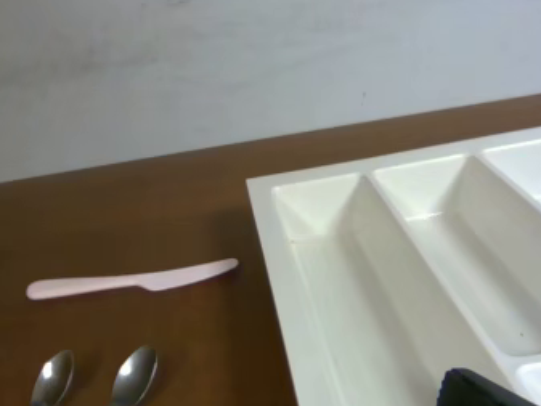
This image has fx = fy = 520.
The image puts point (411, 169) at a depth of 42.3 cm.
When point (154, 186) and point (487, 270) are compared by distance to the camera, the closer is point (487, 270).
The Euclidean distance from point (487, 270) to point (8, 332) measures 34.7 cm.
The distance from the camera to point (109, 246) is 45.6 cm.
